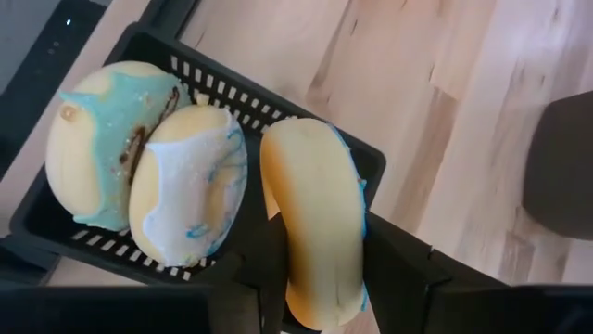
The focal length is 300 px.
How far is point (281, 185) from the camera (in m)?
0.091
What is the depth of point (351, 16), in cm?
24.1
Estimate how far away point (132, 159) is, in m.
0.123
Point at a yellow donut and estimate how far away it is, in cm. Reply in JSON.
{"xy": [315, 218], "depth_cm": 8.5}
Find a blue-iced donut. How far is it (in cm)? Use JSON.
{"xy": [102, 139], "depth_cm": 11.4}
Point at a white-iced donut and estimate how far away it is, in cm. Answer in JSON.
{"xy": [190, 200], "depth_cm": 13.0}
